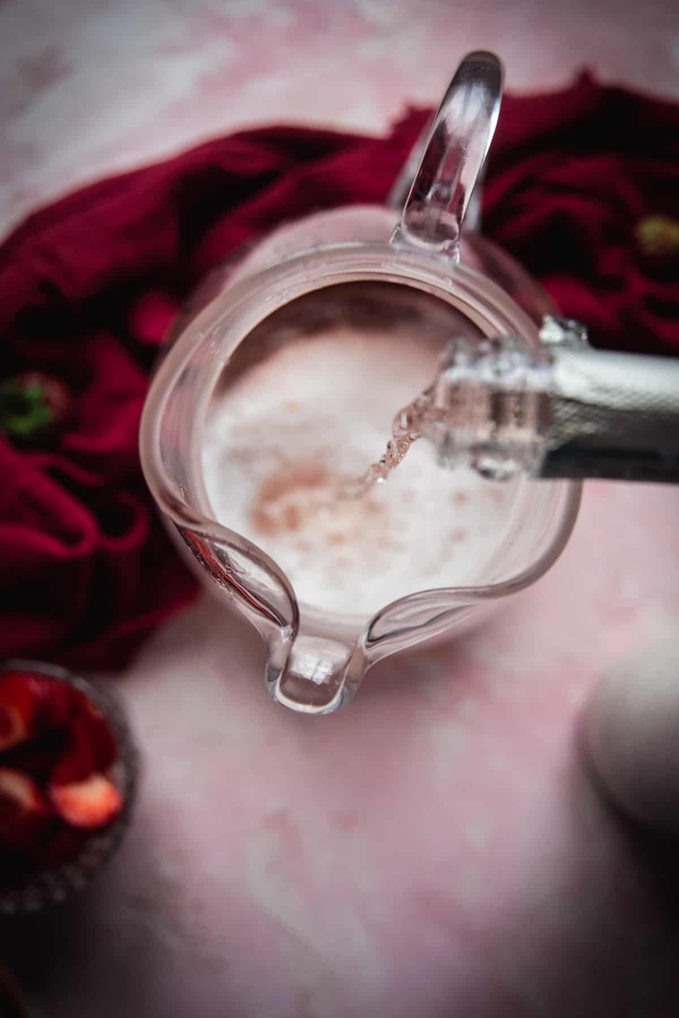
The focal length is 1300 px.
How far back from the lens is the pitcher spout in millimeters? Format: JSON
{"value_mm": 292}

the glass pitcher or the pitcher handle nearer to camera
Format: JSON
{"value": "pitcher handle"}

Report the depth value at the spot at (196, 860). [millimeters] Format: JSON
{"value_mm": 421}

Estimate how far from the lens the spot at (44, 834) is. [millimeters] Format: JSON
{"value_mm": 395}

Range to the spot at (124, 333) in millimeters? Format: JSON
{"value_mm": 421}

